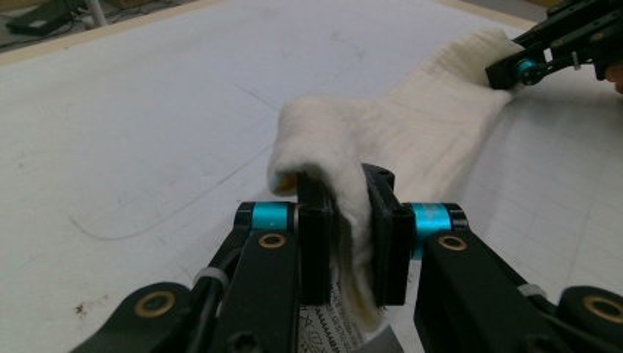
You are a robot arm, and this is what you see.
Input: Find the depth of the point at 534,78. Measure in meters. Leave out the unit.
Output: 0.236
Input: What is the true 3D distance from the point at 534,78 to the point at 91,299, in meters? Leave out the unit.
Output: 0.308
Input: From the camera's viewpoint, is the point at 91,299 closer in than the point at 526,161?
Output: Yep.
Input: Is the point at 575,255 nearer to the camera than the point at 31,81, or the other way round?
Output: point at 575,255
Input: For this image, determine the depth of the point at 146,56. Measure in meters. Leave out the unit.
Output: 0.285
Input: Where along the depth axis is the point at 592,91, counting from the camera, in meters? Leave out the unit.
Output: 0.289
